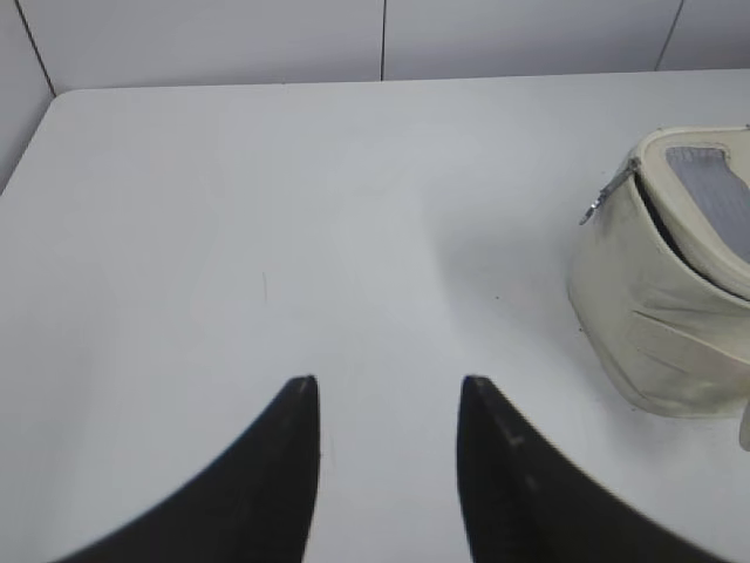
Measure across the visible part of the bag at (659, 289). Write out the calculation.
True size ≈ 19.0 cm
Endpoints: (659, 130), (659, 413)
Size in pixels = 413 - 130 = 283 px
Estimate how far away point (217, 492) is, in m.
0.076
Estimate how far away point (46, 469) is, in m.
0.354
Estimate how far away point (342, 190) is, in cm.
54.5
